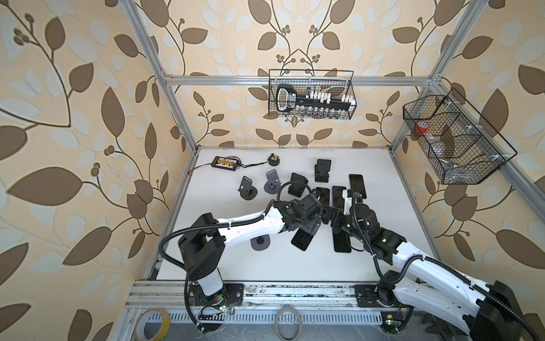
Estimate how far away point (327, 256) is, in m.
0.844
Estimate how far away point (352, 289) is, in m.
0.768
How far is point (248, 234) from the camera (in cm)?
49.8
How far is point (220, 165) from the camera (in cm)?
112.9
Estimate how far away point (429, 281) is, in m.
0.493
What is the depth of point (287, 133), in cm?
119.4
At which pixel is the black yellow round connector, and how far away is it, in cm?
(272, 157), 114.4 cm
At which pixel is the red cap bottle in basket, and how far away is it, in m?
(422, 126), 0.895 m
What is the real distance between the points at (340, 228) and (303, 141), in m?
0.634
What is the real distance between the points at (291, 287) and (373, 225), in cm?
40.0
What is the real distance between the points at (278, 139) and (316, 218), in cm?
62.1
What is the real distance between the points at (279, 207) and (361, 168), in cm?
70.3
